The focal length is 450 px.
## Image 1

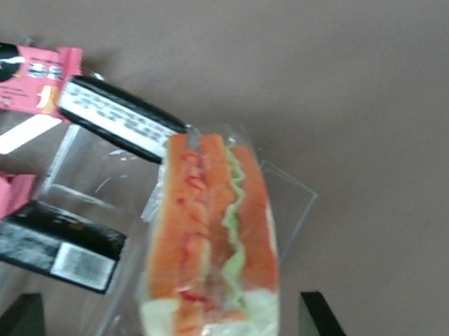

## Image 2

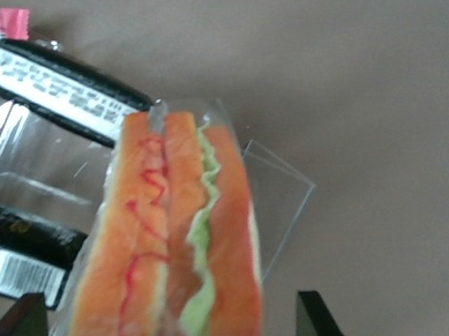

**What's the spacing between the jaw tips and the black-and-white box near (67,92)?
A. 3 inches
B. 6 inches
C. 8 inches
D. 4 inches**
D.

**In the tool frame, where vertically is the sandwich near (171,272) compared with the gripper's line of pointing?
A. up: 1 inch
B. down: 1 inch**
A.

